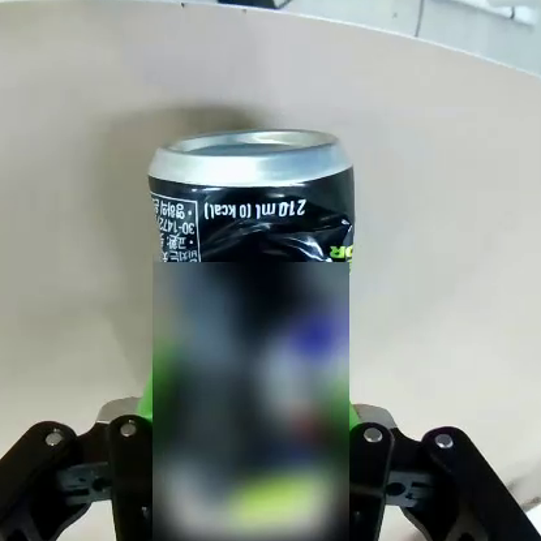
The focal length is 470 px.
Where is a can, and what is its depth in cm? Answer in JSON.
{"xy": [260, 194], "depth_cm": 10.5}
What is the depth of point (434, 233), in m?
0.188
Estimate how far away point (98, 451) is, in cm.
10.4
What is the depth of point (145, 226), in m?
0.155
